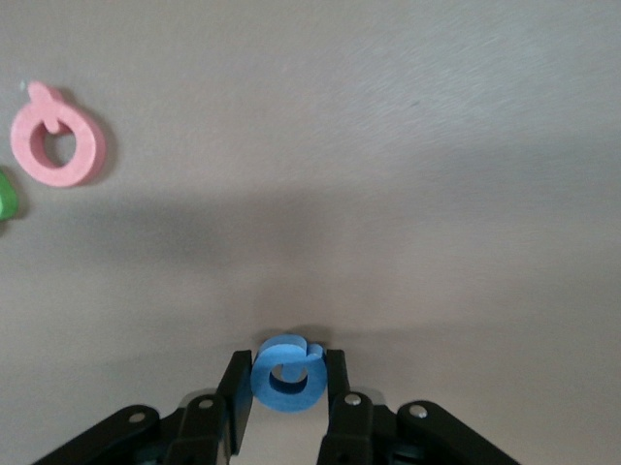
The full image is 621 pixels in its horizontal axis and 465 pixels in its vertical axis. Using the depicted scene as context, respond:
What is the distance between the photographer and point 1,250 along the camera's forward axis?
16.0cm

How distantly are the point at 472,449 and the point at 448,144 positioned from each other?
0.349 feet

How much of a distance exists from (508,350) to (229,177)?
14.3cm

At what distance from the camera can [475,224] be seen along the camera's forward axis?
15.5 cm

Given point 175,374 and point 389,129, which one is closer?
point 389,129

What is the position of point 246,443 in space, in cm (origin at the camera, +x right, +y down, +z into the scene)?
(-3.1, 10.0, 17.8)

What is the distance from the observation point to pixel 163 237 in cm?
15.8

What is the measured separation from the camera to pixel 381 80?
14.4cm

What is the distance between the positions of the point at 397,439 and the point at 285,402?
0.06 metres

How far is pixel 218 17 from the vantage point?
5.52 inches

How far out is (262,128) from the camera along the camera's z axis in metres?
0.15

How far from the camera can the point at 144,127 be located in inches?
5.85

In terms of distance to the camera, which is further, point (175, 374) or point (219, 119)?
point (175, 374)

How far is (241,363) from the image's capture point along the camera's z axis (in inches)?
5.74

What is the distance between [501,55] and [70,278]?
199 millimetres

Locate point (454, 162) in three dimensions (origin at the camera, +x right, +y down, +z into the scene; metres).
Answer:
(0.057, -0.029, 0.150)

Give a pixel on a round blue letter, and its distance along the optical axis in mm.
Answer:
[285, 373], 152 mm
